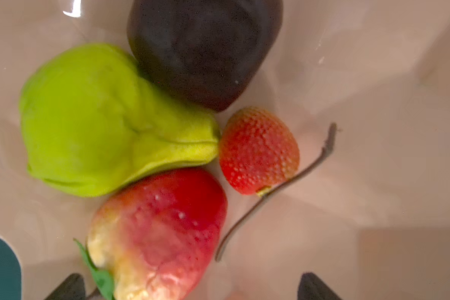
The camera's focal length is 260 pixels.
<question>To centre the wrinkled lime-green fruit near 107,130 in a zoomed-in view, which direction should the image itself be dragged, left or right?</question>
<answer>Right</answer>
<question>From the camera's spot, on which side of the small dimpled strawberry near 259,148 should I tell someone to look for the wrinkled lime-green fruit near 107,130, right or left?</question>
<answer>Left</answer>
